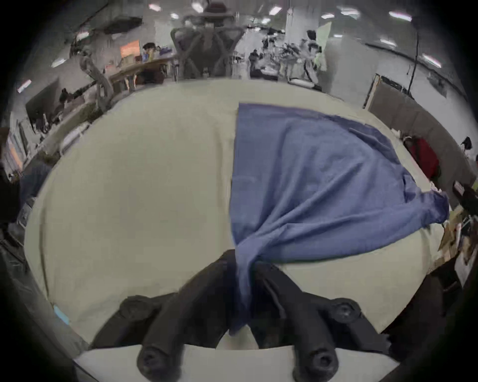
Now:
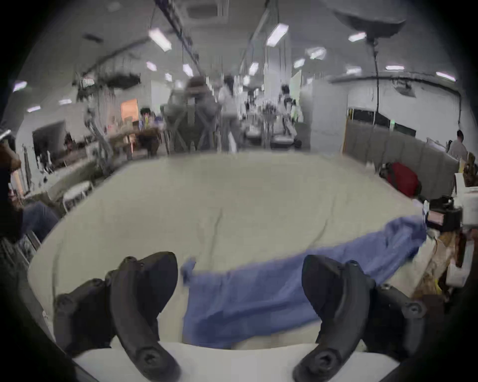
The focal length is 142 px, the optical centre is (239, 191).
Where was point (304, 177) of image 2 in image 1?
[336, 115]
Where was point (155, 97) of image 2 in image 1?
[159, 37]
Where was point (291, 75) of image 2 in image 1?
[318, 25]
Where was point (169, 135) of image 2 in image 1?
[179, 64]
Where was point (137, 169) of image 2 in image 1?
[142, 96]
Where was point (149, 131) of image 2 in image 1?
[154, 63]
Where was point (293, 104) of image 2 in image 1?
[318, 51]
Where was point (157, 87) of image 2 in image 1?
[162, 26]
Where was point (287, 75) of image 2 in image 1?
[314, 22]
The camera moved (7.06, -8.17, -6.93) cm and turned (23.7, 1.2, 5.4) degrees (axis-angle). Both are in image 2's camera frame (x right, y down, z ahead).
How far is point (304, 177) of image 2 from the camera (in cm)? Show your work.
Match in image 1: (336, 115)
Lens distortion: too large to triangulate
Estimated depth ≈ 62.8 cm
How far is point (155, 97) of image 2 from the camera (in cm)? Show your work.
Match in image 1: (159, 37)
Lens distortion: too large to triangulate
Estimated depth ≈ 476.5 cm
